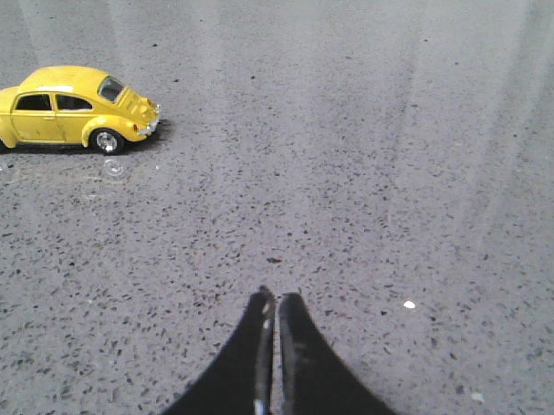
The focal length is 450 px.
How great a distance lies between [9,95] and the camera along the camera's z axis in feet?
0.842

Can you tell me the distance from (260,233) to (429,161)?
0.111 m

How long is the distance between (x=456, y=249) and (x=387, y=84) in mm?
183

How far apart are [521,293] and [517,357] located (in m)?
0.032

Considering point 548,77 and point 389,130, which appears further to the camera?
point 548,77

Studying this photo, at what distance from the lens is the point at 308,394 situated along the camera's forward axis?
0.071m

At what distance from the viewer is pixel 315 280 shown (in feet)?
0.595

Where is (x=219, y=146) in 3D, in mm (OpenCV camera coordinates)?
(-35, -37, 268)

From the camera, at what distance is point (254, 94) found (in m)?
0.326

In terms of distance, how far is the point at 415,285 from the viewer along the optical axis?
0.587 feet

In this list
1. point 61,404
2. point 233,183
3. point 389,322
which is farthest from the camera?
point 233,183

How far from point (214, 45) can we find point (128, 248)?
275mm

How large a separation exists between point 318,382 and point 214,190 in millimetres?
167

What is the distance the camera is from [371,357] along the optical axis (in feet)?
0.504

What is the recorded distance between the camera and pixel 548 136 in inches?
10.75

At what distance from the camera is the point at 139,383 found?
0.147 meters

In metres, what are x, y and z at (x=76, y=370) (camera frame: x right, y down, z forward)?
(-0.067, 0.054, 0.151)

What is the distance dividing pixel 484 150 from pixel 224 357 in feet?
0.749

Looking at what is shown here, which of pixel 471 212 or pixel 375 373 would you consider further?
pixel 471 212

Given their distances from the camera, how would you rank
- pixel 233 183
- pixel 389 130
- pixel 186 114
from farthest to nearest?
pixel 186 114 > pixel 389 130 > pixel 233 183

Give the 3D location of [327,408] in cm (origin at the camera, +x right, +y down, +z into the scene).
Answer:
(0.7, 3.0, 6.7)

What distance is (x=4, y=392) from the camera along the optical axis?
14.5cm
